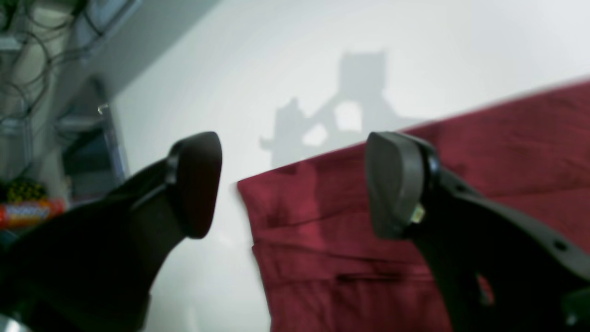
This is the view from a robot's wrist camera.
(1) depth check: the spot at (334, 212) beyond the spot at (148, 66)? Answer in JSON.
Solution: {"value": false}
(2) Does the spot at (232, 16) lie farther from the camera than the T-shirt at pixel (350, 230)? Answer in JSON.
Solution: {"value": true}
(3) I'd like the distance from the camera to the spot at (374, 104). In metres, please. Answer in JSON.
Solution: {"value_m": 0.230}
